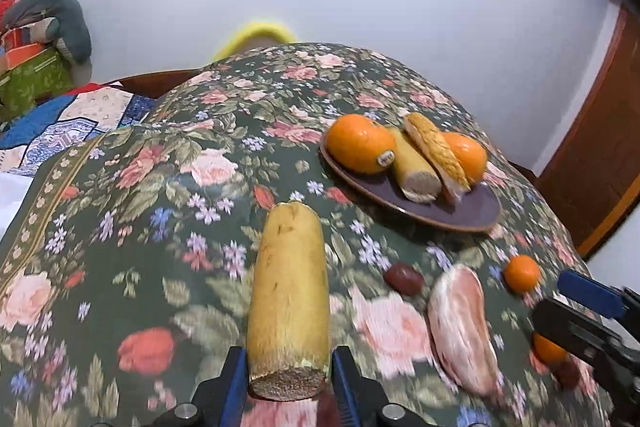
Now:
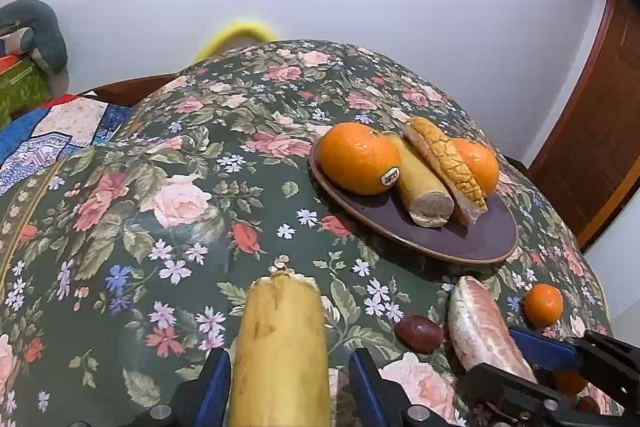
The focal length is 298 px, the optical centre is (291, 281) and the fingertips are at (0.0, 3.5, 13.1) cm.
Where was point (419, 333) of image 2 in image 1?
[403, 277]
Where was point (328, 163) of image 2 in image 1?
[334, 145]
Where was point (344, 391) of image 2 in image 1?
[338, 312]
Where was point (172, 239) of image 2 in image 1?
[206, 194]
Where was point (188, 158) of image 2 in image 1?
[218, 137]
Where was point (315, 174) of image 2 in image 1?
[324, 155]
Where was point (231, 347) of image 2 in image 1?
[250, 268]
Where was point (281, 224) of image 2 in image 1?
[293, 191]
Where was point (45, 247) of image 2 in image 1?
[87, 203]
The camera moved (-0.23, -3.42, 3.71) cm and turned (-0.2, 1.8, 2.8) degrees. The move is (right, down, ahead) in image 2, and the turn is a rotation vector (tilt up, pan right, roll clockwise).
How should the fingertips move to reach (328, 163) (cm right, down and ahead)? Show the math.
In image 1: (334, 145)
Lens distortion: too large to triangulate
Depth by eye ≈ 19.5 cm
Right of the camera ≈ 2.6 cm
Down from the camera ≈ -8.2 cm
From the fingertips = (right, down, depth) - fingertips = (2.6, -8.2, 19.5) - (0.0, 3.5, 13.1) = (2.6, -11.7, 6.4) cm
Is that point where the fingertips would close? no
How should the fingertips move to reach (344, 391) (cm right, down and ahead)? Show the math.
In image 1: (338, 312)
Lens distortion: small
Corrected for the turn = (338, 312) rotated by (0.2, -1.8, -2.8) degrees = (330, 309)
Disparity in y = 309 - 391 = -82 px
Pixels from centre = 309 - 281 = 28 px
Depth = (focal length × move down - pixels from centre × move ahead) / disparity = (298 × (-3.42) - 28 × 3.71) / (-82) = (-1019.16 - 103.88) / (-82) = -1123.04 / (-82) = 13.7 cm
Right of the camera ≈ 2.6 cm
Down from the camera ≈ 5.4 cm
From the fingertips = (right, down, depth) - fingertips = (2.6, 5.4, 13.7) - (0.0, 3.5, 13.1) = (2.6, 1.9, 0.6) cm
Is that point where the fingertips would close? no
